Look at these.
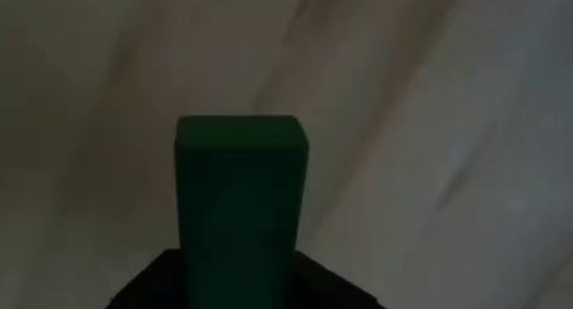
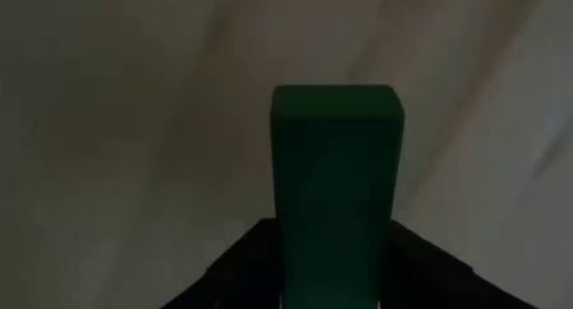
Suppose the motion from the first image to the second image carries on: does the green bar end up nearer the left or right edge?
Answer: right
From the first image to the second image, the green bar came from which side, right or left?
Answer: left
